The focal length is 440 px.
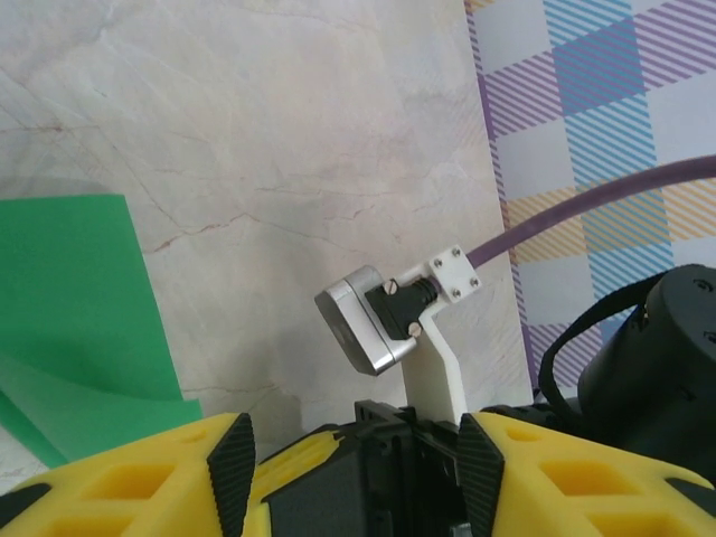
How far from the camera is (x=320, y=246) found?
0.841 feet

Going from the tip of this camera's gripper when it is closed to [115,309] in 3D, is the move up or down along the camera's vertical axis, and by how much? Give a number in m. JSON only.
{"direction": "up", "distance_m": 0.021}

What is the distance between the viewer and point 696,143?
18.79 inches

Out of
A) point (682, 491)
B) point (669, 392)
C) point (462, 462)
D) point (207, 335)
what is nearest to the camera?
point (682, 491)

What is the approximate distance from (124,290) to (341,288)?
81mm

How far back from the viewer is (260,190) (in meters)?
0.224

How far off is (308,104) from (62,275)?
171 millimetres

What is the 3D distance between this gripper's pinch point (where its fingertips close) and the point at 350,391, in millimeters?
173

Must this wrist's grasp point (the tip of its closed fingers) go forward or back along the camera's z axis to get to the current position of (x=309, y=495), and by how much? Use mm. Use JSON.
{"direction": "forward", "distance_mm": 55}

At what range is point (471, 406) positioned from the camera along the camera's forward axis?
1.293 feet

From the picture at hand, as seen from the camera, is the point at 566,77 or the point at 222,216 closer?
the point at 222,216

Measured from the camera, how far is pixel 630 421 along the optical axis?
14.9cm

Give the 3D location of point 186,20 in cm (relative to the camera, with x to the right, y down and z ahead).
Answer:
(-7.6, -11.5, 20.0)

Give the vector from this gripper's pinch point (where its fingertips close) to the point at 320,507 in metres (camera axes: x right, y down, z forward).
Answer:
(-0.011, 0.045, 0.055)

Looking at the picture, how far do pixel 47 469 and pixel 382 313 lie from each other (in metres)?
0.121

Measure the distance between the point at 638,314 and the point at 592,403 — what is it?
0.038 meters

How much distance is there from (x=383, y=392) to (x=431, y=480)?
130 mm

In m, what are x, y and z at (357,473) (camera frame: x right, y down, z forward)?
(0.002, 0.071, 0.153)

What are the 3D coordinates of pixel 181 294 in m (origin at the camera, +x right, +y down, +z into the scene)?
(-0.070, 0.010, 0.182)

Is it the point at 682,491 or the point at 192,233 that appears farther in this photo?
the point at 192,233

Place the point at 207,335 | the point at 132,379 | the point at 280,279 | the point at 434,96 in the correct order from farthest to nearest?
the point at 434,96, the point at 280,279, the point at 207,335, the point at 132,379

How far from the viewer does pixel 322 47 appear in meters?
0.283

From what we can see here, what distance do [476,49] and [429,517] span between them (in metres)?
0.615

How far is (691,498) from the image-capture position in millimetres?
58

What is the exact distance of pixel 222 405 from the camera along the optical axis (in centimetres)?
19.0

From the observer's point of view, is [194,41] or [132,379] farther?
[194,41]

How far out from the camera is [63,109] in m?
0.154
